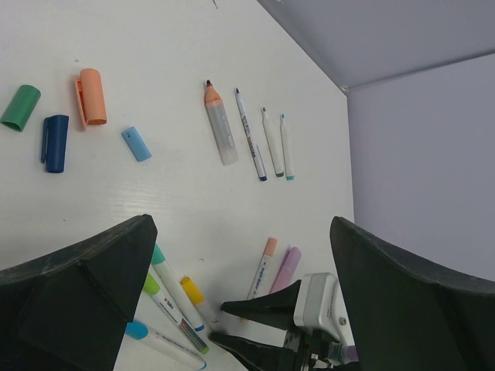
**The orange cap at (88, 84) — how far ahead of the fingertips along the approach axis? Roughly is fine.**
5 inches

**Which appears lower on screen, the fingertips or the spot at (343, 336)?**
The spot at (343, 336)

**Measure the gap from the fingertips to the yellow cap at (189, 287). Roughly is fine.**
7 inches

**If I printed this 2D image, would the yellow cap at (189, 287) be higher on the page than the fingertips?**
No

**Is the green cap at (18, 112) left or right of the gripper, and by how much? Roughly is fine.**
Left: 6 inches

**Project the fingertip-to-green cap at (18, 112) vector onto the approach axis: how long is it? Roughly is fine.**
3 inches

